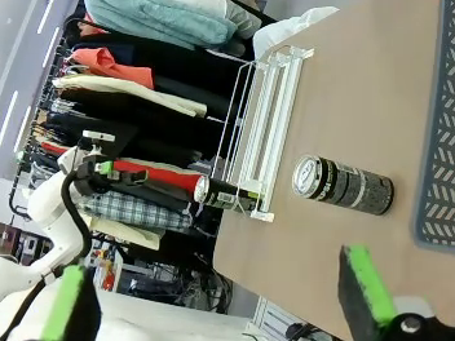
[INFO] camera depth of the can near (323, 180) (inches): 22.7
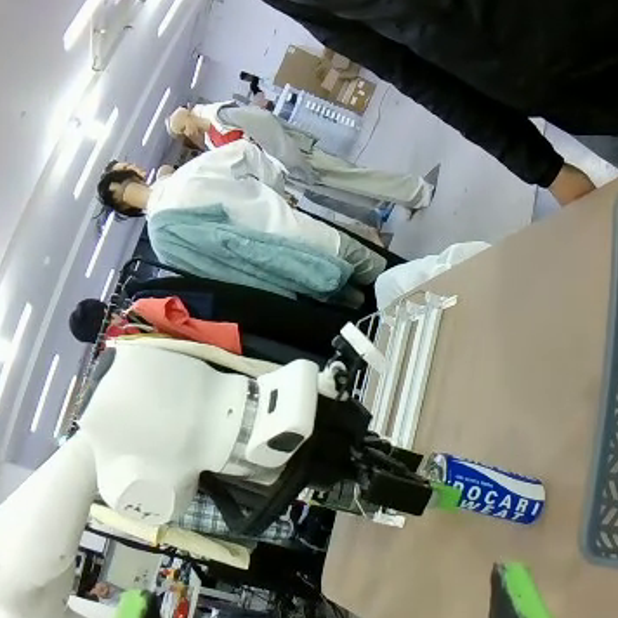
[INFO] camera depth of the can near (492, 492) (inches): 23.7
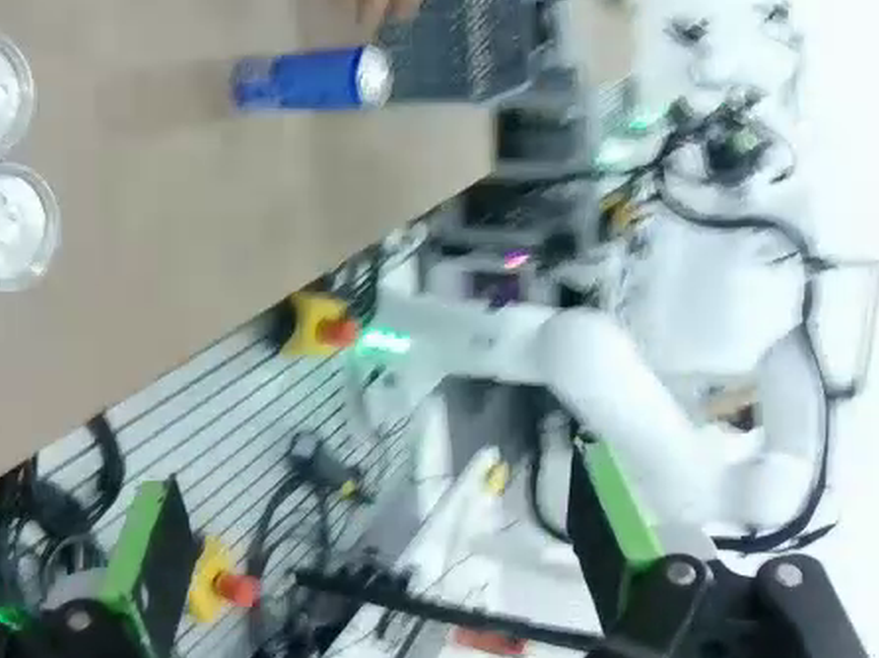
[INFO] camera depth of the can near (349, 77) (inches): 22.4
